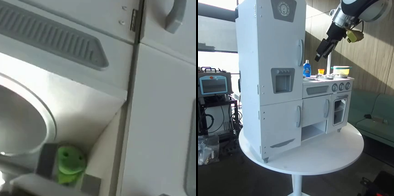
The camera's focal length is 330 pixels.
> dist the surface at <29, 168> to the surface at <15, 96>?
15.6 cm
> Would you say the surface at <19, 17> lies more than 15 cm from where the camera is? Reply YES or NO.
YES
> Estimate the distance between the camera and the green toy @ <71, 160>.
38.3 cm
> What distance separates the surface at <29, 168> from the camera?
46.6 cm
